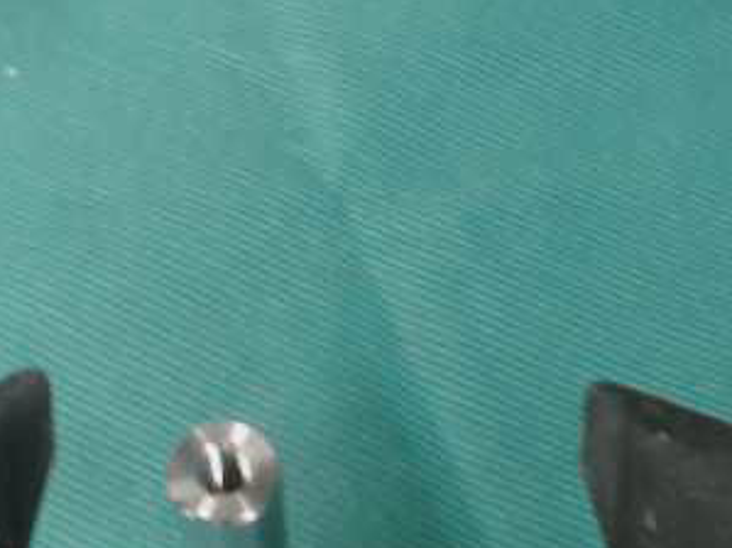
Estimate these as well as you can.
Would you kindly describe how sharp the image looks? The image is somewhat soft and blurry, with low fine detail.
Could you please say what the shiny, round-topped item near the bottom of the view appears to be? It appears to be a metal pin or shaft with a round, shiny silver end, seen from above.
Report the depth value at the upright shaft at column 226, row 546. 16.3 cm
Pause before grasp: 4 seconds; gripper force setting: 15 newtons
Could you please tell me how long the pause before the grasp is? 4 seconds
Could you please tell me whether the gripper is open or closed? The gripper is open, with its two dark fingers spread apart.
